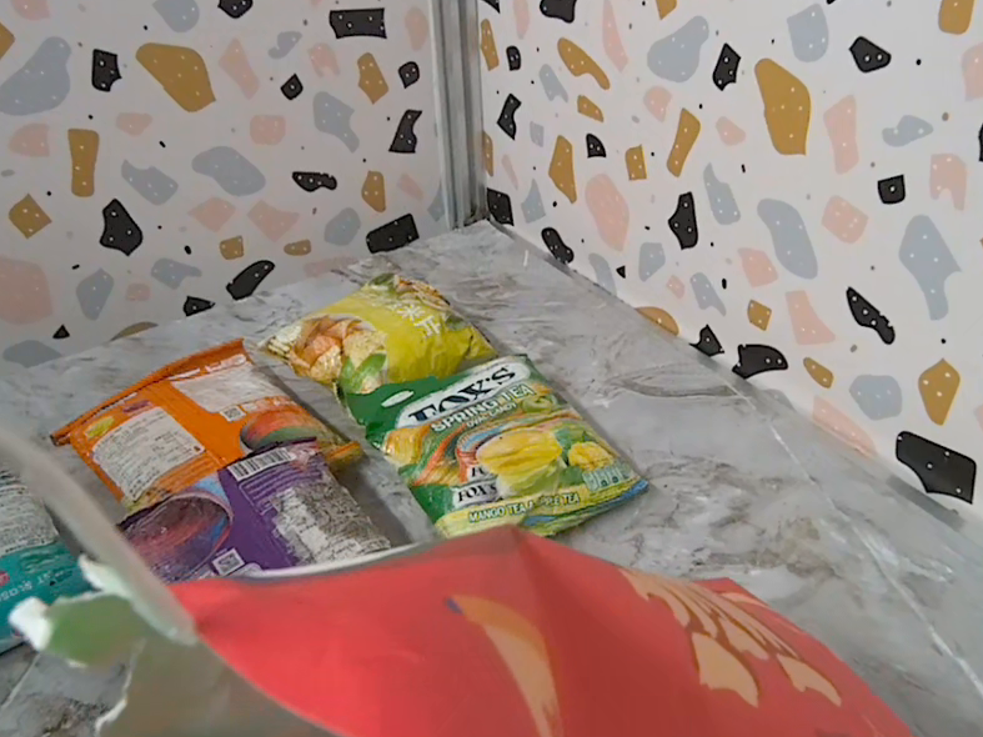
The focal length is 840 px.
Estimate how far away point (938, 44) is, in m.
0.46
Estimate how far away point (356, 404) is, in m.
0.54
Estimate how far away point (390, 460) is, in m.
0.51
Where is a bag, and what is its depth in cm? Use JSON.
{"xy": [502, 460], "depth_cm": 49.1}
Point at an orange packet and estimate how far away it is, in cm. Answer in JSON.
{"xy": [210, 409], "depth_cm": 53.2}
